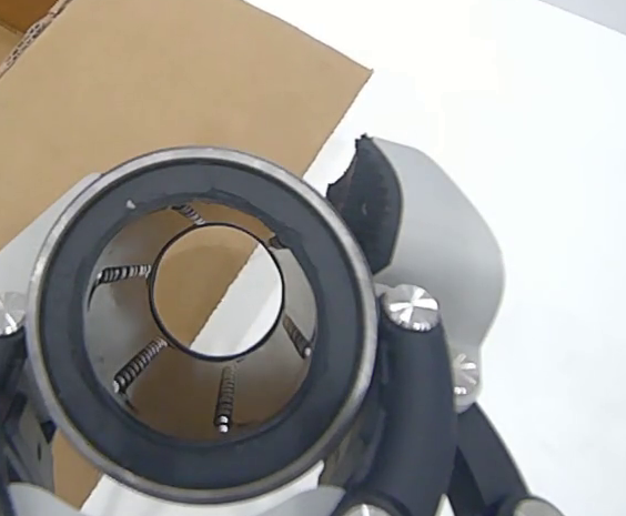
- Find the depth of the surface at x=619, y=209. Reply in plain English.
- From the viewpoint of this photo, the surface at x=619, y=209 is 41.5 centimeters away.
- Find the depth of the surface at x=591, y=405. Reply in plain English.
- From the viewpoint of this photo, the surface at x=591, y=405 is 38.0 centimeters away.
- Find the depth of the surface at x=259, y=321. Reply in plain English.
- From the viewpoint of this photo, the surface at x=259, y=321 is 34.6 centimeters away.
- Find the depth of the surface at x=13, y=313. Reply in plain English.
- From the viewpoint of this photo, the surface at x=13, y=313 is 8.9 centimeters away.
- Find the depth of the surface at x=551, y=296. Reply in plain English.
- From the viewpoint of this photo, the surface at x=551, y=296 is 39.0 centimeters away.
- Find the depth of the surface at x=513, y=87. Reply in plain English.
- From the viewpoint of this photo, the surface at x=513, y=87 is 42.0 centimeters away.
